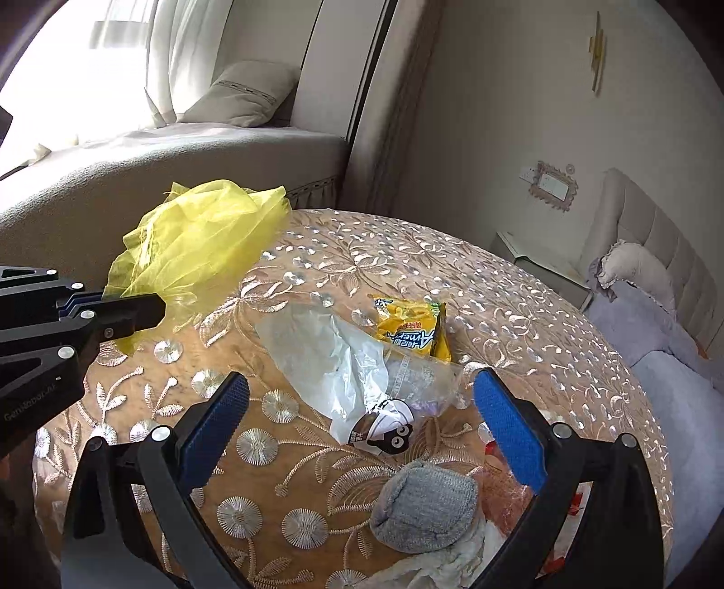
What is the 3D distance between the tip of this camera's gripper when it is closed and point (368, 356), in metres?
0.03

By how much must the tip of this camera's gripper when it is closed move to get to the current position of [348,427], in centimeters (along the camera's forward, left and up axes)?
(0.5, 0.8, -3.1)

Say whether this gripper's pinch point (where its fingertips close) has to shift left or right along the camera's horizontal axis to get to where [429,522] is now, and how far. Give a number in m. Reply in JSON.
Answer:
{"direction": "right", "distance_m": 0.031}

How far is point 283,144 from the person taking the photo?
0.50 meters

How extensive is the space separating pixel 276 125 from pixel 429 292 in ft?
3.11

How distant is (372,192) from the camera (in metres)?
0.89

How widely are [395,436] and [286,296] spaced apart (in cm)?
17.2

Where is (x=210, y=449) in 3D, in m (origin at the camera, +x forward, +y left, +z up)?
(0.069, 0.048, -0.048)

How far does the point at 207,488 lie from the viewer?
4.25 inches

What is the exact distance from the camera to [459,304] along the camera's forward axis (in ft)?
1.09

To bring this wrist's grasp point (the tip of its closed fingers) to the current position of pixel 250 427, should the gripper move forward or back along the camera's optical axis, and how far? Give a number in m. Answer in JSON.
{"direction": "forward", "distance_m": 0.020}

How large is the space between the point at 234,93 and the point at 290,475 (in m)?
1.10

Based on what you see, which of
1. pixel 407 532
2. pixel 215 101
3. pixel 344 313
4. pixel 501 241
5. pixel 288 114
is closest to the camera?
pixel 407 532

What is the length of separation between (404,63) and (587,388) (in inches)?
36.49

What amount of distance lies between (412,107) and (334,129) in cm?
32.1

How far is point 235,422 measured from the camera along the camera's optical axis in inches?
3.55

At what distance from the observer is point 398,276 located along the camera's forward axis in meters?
0.35

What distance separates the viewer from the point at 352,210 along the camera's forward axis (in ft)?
2.98

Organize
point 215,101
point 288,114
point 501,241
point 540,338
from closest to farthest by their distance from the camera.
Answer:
point 540,338
point 215,101
point 288,114
point 501,241

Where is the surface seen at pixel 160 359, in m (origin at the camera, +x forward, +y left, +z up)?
(0.164, 0.149, -0.045)

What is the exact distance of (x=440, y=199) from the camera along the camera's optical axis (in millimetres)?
1282

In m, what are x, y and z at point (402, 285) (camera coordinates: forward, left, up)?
(0.333, -0.050, 0.015)

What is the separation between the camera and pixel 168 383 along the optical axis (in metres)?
0.15

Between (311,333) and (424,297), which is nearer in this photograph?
(311,333)

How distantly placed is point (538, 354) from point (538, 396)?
7.6 centimetres

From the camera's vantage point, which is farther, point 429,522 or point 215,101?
point 215,101

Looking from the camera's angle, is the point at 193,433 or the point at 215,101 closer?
the point at 193,433
